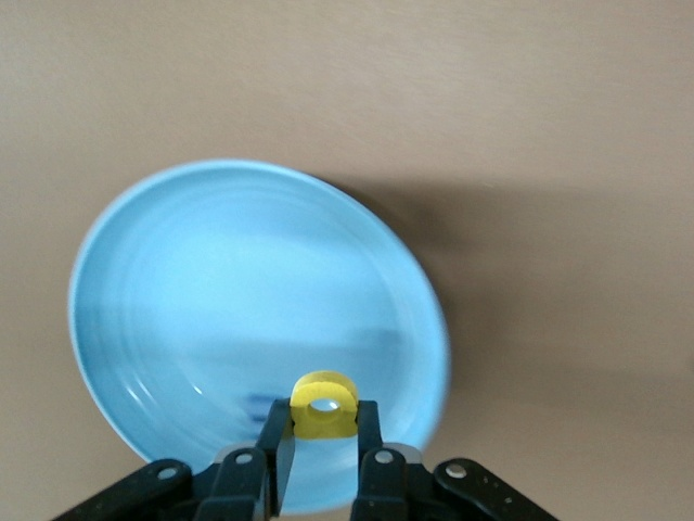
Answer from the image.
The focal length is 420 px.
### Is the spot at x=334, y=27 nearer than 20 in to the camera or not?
Yes.

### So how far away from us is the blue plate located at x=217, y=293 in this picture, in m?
0.226 m.

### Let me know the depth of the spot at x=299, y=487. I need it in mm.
I'd estimate 240 mm.

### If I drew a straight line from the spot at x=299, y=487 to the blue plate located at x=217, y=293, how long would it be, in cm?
Close to 12.1 cm.

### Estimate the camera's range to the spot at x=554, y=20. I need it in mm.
175 mm.

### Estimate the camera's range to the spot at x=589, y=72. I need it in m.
About 0.179 m from the camera.

